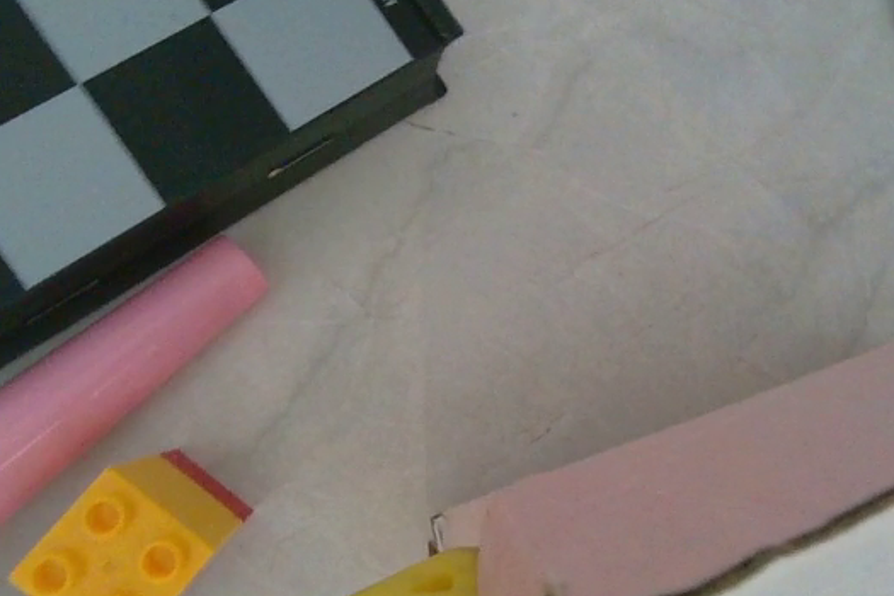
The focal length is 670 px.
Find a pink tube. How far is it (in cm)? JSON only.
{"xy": [21, 435], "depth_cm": 17.4}
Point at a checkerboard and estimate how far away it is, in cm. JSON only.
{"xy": [138, 67], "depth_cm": 17.9}
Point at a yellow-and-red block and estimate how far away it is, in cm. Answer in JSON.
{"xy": [111, 566], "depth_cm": 14.9}
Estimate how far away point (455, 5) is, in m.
0.240
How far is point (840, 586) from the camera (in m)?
0.233
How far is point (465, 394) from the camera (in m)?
0.227
